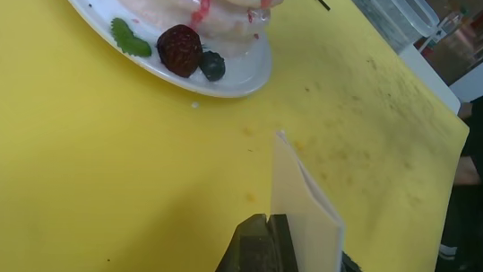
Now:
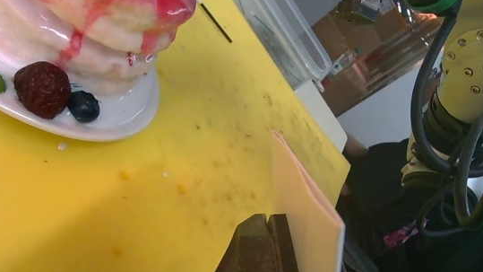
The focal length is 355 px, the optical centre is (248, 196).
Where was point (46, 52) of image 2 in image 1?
[180, 17]
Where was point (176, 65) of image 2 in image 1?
[282, 33]
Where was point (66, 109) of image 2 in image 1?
[198, 69]
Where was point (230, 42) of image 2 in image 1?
[329, 10]
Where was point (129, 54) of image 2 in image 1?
[249, 10]
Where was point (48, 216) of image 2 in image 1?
[192, 162]
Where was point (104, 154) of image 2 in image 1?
[229, 112]
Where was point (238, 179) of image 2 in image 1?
[351, 138]
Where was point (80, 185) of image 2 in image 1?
[213, 137]
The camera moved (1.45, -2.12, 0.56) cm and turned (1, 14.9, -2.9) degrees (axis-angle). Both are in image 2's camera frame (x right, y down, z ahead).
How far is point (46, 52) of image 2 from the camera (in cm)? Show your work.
Match in image 1: (180, 17)
Lens distortion: small
Corrected for the turn = (180, 17) rotated by (-1, -14.9, 2.9) degrees = (88, 4)
Disparity in y = 4 - 52 = -48 px
Pixels from centre = 4 - 196 = -192 px
Depth = (focal length * move down - pixels from centre * move ahead) / disparity = (355 * (-2.12) - (-192) * 0.56) / (-48) = (-752.6 - (-107.52)) / (-48) = -645.08 / (-48) = 13.4 cm
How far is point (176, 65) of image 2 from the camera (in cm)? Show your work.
Match in image 1: (282, 33)
Lens distortion: small
Corrected for the turn = (282, 33) rotated by (-1, -14.9, 2.9) degrees = (197, 39)
Disparity in y = 39 - 65 = -26 px
Pixels from centre = 39 - 196 = -157 px
Depth = (focal length * move down - pixels from centre * move ahead) / disparity = (355 * (-2.12) - (-157) * 0.56) / (-26) = (-752.6 - (-87.92)) / (-26) = -664.68 / (-26) = 25.6 cm
